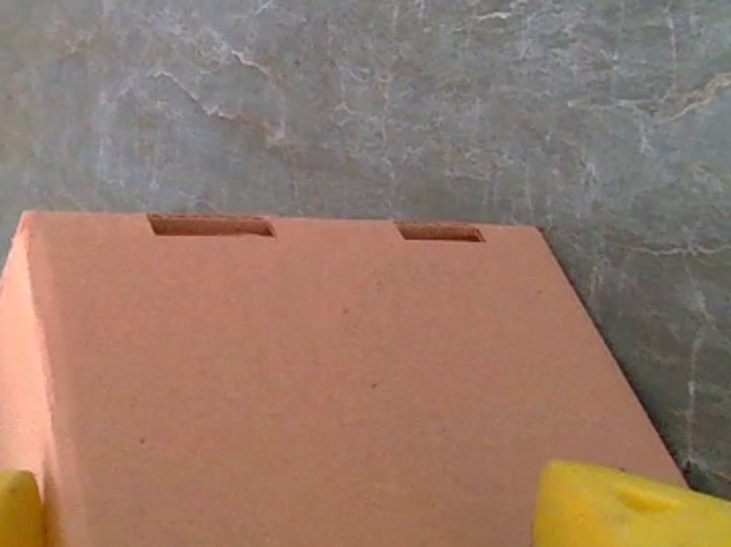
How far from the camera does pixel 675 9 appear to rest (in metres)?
0.136

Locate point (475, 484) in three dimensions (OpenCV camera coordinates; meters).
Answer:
(0.015, 0.029, 0.114)

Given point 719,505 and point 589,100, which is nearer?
point 719,505

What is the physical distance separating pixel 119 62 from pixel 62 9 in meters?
0.092

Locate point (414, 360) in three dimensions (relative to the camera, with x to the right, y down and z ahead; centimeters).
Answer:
(0.7, 1.3, 12.2)

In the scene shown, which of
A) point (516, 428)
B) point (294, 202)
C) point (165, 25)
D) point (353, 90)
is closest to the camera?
point (516, 428)

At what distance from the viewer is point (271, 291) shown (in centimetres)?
11.6

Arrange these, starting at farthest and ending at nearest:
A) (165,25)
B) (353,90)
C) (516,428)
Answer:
(165,25) > (353,90) > (516,428)

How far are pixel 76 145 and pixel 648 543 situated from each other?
35.9 cm

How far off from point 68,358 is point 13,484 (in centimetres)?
1.6

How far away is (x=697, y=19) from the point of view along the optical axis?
0.133 meters

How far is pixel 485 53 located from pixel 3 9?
0.432 meters

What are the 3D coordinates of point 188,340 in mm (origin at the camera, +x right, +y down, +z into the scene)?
(-23, 9, 104)

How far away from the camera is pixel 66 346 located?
0.311 ft

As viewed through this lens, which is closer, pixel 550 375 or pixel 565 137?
pixel 550 375

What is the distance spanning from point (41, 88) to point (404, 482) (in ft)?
1.279

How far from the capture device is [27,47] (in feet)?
1.455

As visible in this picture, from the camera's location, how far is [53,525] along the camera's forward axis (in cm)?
8.9

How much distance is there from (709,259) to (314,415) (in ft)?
0.236

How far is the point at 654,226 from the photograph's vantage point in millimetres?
142

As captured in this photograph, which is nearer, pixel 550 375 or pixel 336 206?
pixel 550 375

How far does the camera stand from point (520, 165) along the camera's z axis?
0.540ft

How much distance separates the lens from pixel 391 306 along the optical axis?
0.126 m
